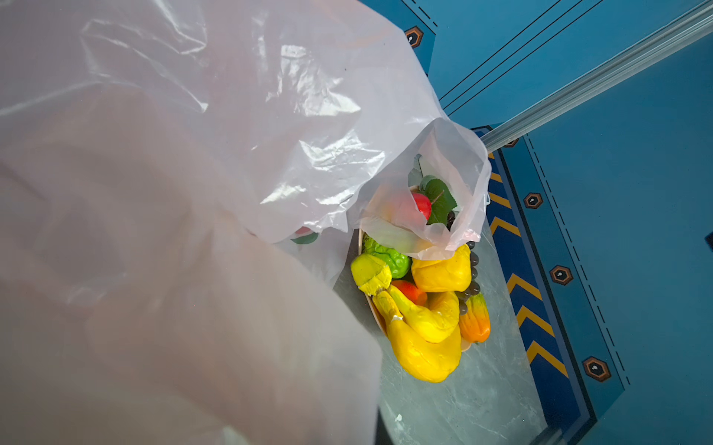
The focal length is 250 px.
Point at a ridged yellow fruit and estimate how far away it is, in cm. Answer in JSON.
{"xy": [444, 275], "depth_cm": 29.3}
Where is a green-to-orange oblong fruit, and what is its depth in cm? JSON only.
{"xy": [474, 323], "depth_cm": 35.2}
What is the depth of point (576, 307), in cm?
60.4
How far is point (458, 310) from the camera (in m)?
0.32
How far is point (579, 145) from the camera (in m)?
0.64
